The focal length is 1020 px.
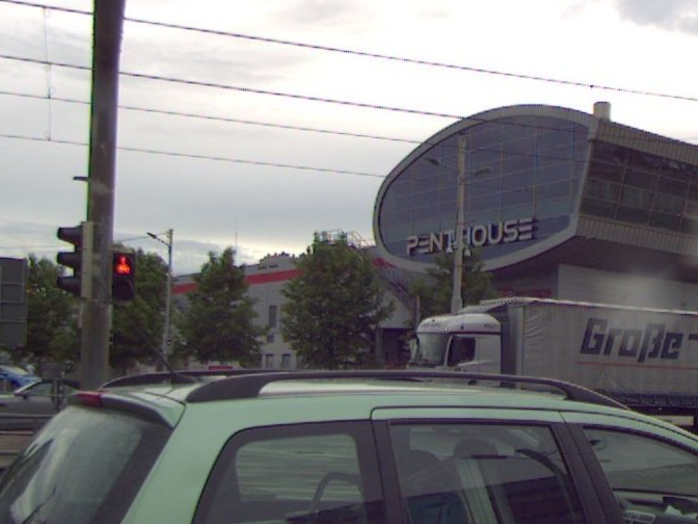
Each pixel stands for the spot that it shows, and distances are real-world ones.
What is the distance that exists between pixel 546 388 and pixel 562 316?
7.38 ft

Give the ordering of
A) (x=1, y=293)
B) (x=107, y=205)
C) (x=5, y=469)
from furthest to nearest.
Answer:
(x=1, y=293)
(x=107, y=205)
(x=5, y=469)

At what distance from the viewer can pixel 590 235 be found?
5975 centimetres

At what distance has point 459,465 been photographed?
127 inches

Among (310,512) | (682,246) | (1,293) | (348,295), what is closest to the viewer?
(310,512)

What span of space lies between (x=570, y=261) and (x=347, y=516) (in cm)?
6166

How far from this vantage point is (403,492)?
333cm

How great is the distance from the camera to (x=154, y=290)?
72460 mm

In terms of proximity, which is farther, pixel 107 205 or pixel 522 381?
pixel 522 381

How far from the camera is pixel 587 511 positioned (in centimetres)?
426

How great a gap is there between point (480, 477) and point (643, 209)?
60.7 m

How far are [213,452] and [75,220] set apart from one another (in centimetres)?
947

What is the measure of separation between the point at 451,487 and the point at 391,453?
0.23 m

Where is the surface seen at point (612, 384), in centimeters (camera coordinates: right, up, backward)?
(857, -378, -3240)

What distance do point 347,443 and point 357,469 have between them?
0.24 m

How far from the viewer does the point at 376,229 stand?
7411 centimetres

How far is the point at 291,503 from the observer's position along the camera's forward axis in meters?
3.33

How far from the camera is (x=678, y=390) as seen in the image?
33.7 meters

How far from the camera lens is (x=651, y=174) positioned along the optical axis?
201 feet

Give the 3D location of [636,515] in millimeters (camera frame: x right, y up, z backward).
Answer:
(1087, -913, -3719)

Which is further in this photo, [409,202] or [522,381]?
[409,202]

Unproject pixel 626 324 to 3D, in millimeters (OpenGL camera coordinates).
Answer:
(9117, -1953, -32820)

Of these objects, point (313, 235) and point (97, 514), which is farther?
point (313, 235)
